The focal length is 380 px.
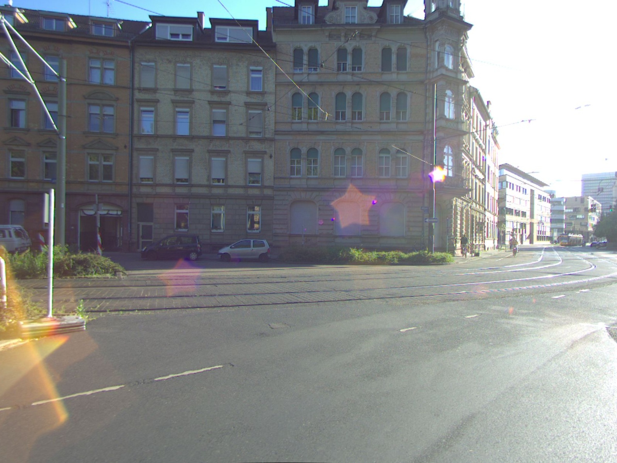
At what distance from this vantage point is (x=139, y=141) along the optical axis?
28.6 m

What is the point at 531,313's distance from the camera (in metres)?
7.59

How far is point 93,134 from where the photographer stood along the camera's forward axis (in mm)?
27574

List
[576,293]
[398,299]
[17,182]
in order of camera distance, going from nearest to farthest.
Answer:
[398,299], [576,293], [17,182]

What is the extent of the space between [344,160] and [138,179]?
16.0 m

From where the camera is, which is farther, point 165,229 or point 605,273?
point 165,229

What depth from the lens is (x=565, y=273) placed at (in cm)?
1587

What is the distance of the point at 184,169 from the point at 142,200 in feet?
13.1

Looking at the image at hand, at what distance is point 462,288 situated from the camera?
10844 millimetres

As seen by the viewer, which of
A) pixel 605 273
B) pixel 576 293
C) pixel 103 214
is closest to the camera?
pixel 576 293

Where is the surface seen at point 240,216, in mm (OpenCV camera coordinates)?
(-5332, -1127, 29413)

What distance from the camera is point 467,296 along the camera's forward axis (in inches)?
357

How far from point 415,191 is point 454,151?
418 cm

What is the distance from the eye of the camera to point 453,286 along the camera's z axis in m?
11.3

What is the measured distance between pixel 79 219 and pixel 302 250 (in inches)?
723

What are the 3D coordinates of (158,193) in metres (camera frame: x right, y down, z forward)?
(-11.58, -2.84, 28.70)

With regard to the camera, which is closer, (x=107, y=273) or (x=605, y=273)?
(x=107, y=273)

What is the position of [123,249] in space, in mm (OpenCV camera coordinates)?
(-12269, 1163, 24565)

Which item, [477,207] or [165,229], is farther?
[477,207]

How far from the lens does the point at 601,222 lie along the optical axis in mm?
82102

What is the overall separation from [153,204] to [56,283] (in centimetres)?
2063

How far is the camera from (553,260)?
26.2 meters

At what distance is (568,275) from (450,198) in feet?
53.3
